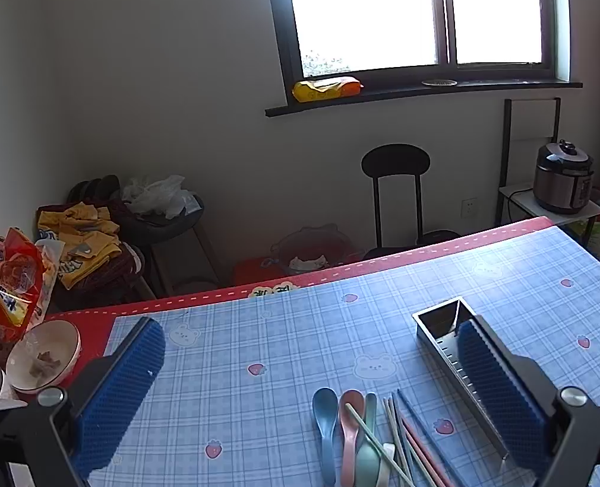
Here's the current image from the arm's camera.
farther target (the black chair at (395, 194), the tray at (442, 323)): the black chair
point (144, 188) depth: 117.4 centimetres
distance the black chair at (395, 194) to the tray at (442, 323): 97.4 centimetres
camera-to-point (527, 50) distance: 138.8 centimetres
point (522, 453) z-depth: 6.6 centimetres
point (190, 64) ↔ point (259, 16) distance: 30.0 centimetres
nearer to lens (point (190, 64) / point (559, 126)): point (190, 64)
